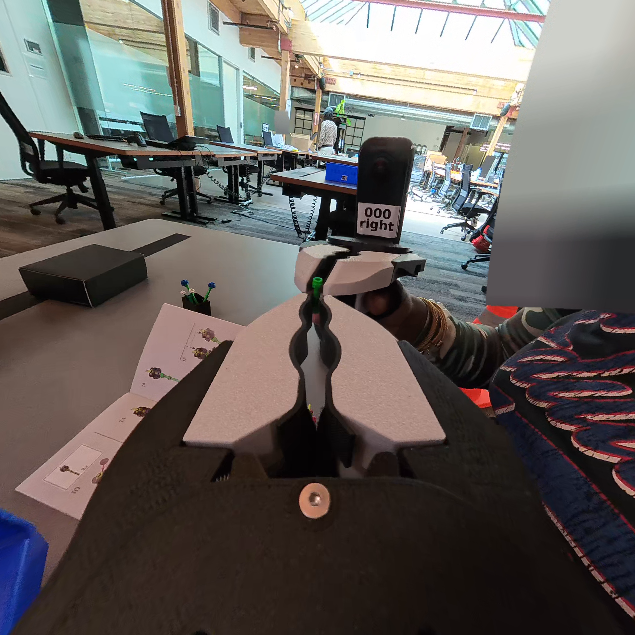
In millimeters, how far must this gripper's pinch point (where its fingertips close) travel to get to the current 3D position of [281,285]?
420

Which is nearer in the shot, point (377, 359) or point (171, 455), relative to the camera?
point (171, 455)

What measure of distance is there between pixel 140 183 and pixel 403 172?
18.200ft

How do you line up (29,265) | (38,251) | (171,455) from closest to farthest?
1. (171,455)
2. (29,265)
3. (38,251)

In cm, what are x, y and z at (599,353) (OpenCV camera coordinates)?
(20.6, 2.7, 19.5)

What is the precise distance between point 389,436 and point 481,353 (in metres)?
0.32

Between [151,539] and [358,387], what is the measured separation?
0.05 metres

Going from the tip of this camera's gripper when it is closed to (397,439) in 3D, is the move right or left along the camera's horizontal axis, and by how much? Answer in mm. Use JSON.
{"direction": "right", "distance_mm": 20}

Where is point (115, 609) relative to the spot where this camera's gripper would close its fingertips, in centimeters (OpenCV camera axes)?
(-2.8, 5.1, -10.6)

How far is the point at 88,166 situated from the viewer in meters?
1.98

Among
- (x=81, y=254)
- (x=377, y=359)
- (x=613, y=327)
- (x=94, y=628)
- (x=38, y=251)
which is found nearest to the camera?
(x=94, y=628)

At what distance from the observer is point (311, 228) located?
3.33m

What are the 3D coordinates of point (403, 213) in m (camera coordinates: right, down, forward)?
(0.077, -0.094, 0.239)

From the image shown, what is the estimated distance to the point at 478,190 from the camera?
13.224 ft

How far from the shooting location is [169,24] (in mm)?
3299

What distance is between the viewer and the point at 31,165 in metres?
2.41

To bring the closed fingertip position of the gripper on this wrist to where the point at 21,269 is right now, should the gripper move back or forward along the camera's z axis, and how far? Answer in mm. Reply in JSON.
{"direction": "forward", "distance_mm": 238}

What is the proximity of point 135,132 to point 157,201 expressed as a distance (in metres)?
1.71

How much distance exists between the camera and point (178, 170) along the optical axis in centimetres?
279.3

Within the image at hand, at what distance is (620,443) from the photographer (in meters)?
0.16

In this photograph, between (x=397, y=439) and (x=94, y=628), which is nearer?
(x=94, y=628)

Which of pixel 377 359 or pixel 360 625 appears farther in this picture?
pixel 377 359

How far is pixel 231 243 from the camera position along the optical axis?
72.5 cm

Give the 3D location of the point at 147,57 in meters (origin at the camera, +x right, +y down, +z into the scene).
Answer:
(-2.789, -4.259, 4.367)

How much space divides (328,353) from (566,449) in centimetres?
19.4

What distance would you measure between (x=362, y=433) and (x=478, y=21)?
759.1cm

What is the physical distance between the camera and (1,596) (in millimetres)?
125
